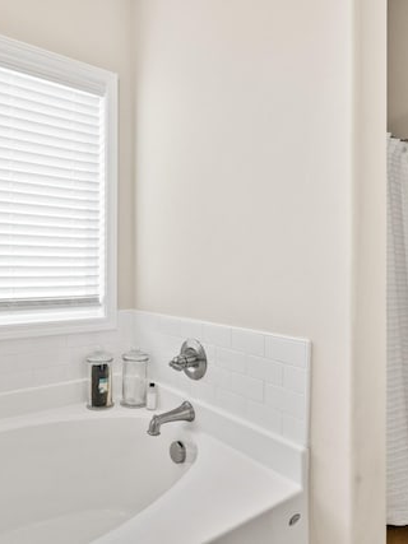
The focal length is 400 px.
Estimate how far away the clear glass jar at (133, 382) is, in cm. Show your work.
Edge pixels: (136, 349), (134, 408)
Real size ≈ 25.4 cm
Size in pixels = √((136 − 134)² + (408 − 349)²) = 59 px
Depth = focal length × real size / size in pixels = 400 × 25.4 / 59 = 172.2 cm
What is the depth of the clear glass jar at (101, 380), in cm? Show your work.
Edge pixels: (99, 351), (99, 409)
Real size ≈ 24.2 cm
Size in pixels = 409 − 351 = 58 px
Depth = focal length × real size / size in pixels = 400 × 24.2 / 58 = 166.9 cm
